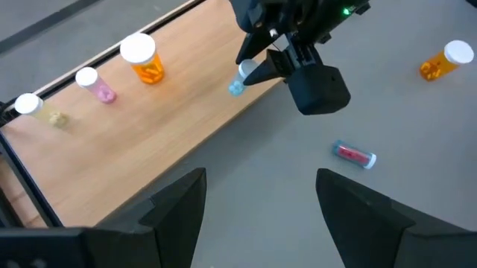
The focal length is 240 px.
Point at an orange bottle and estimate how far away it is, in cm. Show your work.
Position in the image: (456, 56)
Edge pixels: (441, 51), (451, 71)
Apparent size = sqrt((451 - 441)^2 + (71 - 51)^2) = 22 px
Real size ≈ 4.0 cm
Distance = focal length * real size / apparent size = 240 * 4.0 / 22 = 43.6 cm
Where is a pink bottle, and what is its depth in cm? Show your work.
Position in the image: (90, 81)
Edge pixels: (79, 69), (112, 102)
Apparent size = sqrt((112 - 79)^2 + (102 - 69)^2) = 47 px
Real size ≈ 6.3 cm
Distance = focal length * real size / apparent size = 240 * 6.3 / 47 = 32.2 cm
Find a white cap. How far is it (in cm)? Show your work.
Position in the image: (138, 44)
Edge pixels: (120, 48), (155, 48)
Apparent size = 155 - 120 = 35 px
Real size ≈ 4.4 cm
Distance = focal length * real size / apparent size = 240 * 4.4 / 35 = 30.2 cm
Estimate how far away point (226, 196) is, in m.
0.38
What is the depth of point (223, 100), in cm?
37.2
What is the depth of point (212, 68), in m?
0.39
